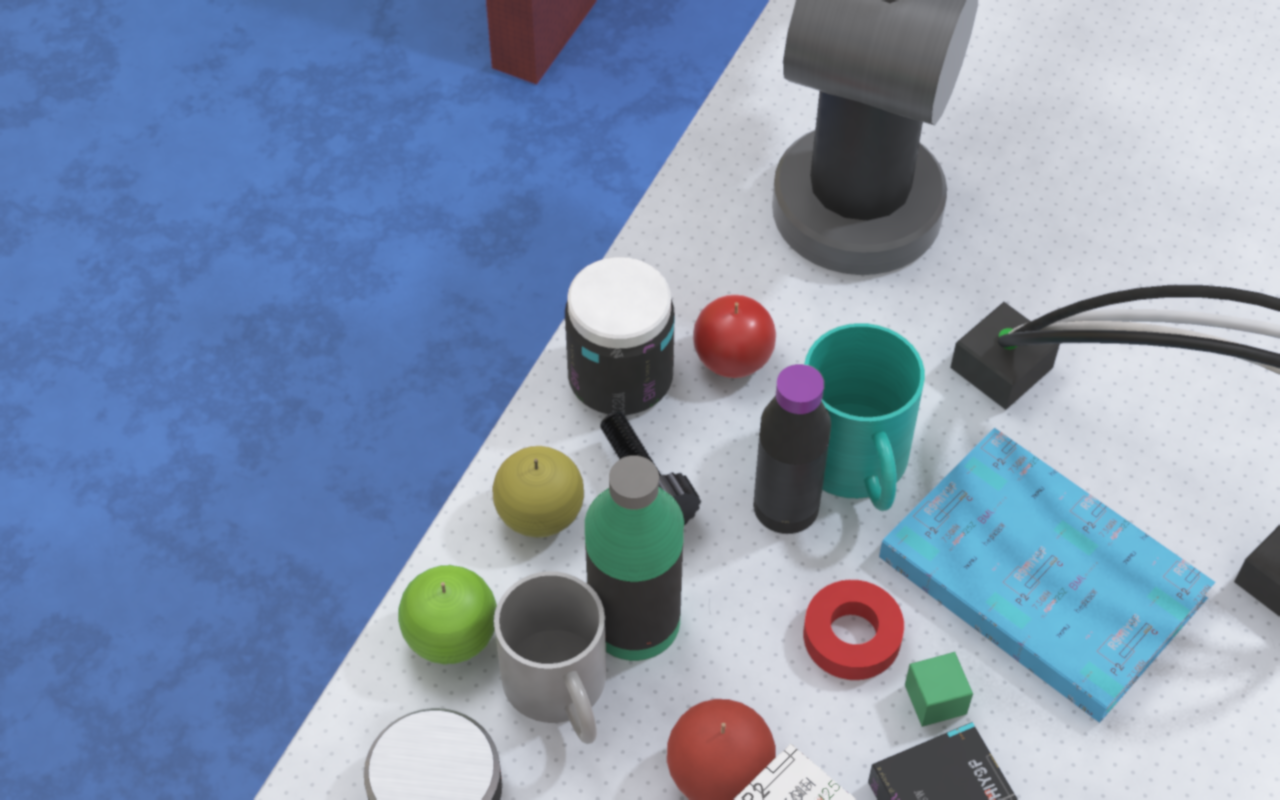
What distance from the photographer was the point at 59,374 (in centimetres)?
227.4

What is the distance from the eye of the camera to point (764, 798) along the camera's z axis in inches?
46.87

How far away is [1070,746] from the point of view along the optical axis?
1.282 meters

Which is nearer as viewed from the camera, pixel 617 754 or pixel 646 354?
pixel 617 754

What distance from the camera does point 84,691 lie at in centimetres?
204.4

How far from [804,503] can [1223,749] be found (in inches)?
12.34

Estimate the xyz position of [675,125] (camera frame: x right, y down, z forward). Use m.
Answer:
(0.045, -0.345, 2.494)

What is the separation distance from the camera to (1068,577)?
132.8 cm

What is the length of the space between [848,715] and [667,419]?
0.261m

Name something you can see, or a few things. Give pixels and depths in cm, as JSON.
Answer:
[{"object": "mug", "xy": [868, 388], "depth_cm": 141.2}, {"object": "jar", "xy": [619, 336], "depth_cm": 135.2}]

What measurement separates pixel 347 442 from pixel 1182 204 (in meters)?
1.028

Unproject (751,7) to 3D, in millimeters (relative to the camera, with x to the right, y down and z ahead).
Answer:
(147, -516, 2614)

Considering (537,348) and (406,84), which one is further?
(406,84)

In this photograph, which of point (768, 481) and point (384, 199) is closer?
point (768, 481)

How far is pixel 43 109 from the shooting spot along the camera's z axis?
8.235 ft

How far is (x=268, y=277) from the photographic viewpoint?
7.726 ft

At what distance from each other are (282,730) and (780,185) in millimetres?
854

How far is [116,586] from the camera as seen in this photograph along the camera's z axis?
2.115 metres
